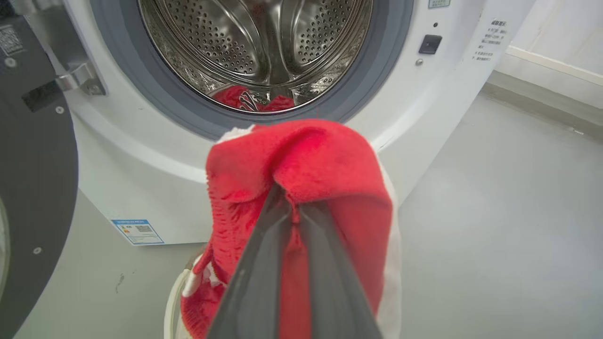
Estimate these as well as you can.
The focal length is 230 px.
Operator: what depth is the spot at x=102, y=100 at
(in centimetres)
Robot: Roughly 29.0 cm.
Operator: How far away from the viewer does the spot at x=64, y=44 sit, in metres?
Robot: Roughly 0.234 m.
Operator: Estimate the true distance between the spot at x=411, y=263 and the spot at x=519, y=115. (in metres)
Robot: Roughly 1.206 m.
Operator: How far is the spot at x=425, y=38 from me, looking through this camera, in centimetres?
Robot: Roughly 27.6 cm.
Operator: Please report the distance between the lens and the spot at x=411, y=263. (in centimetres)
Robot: Roughly 57.7 cm.
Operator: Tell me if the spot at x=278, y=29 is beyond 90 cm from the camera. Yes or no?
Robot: No.
